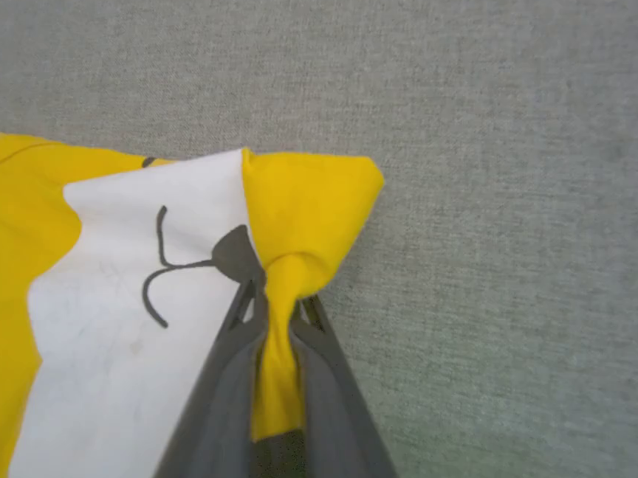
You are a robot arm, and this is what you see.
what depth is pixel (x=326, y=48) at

Approx. 5.3 inches.

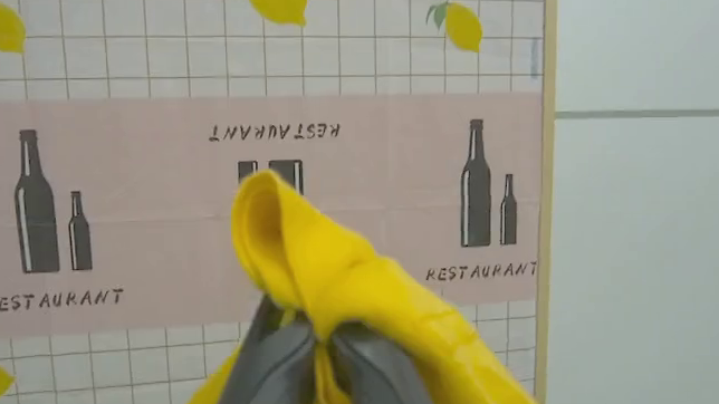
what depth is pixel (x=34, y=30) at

Approx. 24.2 inches.

